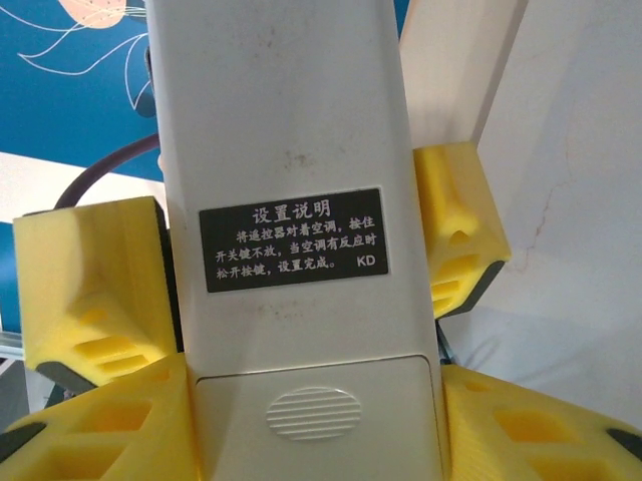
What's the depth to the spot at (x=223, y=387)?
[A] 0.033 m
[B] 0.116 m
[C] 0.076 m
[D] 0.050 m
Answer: C
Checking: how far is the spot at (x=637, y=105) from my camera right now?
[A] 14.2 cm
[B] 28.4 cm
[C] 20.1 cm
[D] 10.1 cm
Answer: B
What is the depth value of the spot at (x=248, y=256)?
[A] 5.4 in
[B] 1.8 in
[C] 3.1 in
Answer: C
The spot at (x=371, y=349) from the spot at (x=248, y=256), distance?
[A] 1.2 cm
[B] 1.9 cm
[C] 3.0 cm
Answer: C
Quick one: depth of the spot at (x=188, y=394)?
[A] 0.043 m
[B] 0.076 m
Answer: B
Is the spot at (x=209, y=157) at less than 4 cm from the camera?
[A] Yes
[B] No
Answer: B
